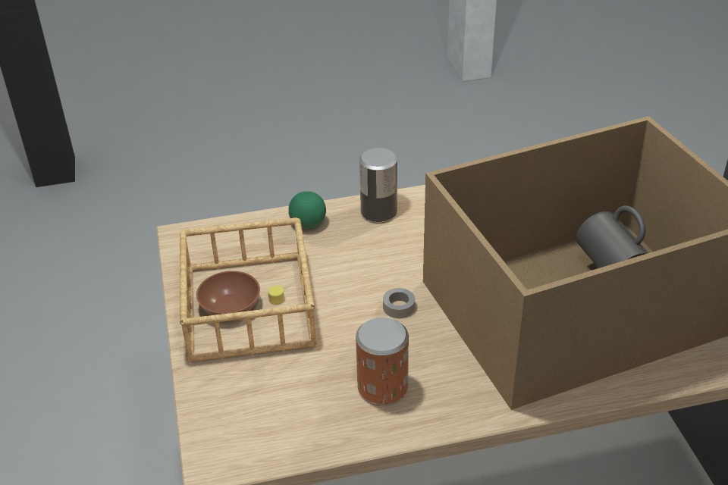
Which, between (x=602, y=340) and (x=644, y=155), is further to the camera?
(x=644, y=155)

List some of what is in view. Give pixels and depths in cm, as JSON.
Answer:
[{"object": "mug", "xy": [610, 237], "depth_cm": 148.4}, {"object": "bowl", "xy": [228, 292], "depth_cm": 155.4}]

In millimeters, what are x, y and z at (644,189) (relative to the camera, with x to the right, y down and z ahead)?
(471, -89, 1594)

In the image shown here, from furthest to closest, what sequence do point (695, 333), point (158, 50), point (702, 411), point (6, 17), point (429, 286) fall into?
1. point (158, 50)
2. point (6, 17)
3. point (702, 411)
4. point (429, 286)
5. point (695, 333)

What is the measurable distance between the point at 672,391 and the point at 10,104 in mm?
2979

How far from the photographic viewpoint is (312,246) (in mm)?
1650

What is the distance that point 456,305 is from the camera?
4.765ft

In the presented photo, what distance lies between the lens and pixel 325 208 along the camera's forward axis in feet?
5.48

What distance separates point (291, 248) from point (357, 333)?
0.36m

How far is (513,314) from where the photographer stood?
126.4 cm

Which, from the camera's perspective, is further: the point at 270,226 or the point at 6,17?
the point at 6,17

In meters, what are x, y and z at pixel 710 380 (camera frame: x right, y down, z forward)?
(0.509, 0.202, 1.393)

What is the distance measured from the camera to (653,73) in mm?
3712

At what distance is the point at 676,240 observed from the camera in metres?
1.54

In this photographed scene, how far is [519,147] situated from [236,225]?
1.95 metres

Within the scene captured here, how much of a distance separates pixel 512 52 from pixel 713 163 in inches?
39.36

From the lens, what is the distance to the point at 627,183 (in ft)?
5.27

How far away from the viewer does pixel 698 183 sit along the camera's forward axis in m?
1.45
